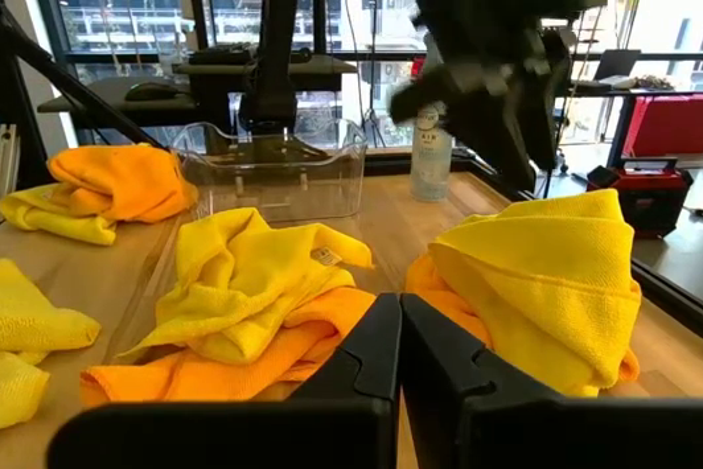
Before I go further, how long is the orange towel at (123, 185) (m)? Digits only.
0.159
Is the orange towel at (123, 185) farther from the camera than the yellow towel at (255, 270), or is it the other way around?
orange towel
